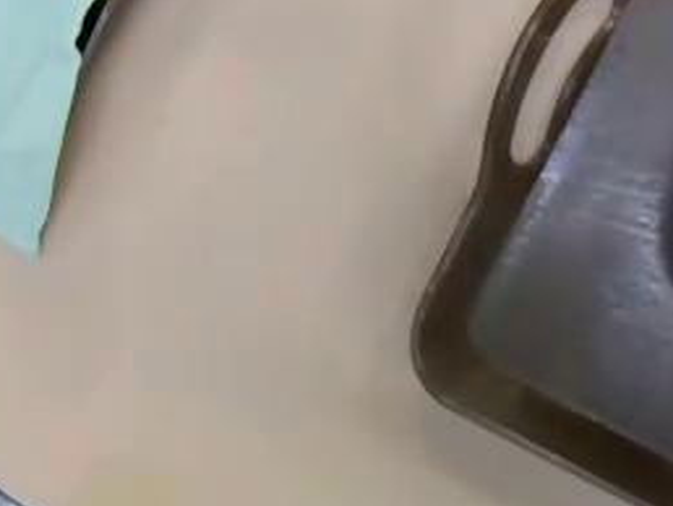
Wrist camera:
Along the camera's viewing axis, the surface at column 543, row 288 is 38.8 cm out.
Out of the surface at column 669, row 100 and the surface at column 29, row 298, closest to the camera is the surface at column 669, row 100.
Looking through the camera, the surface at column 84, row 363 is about 43.2 cm away.
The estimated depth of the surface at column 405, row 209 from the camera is 39.8 cm.
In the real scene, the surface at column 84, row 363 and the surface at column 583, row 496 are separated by 23.7 cm, point to point.
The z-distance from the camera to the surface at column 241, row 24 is 40.2 cm.
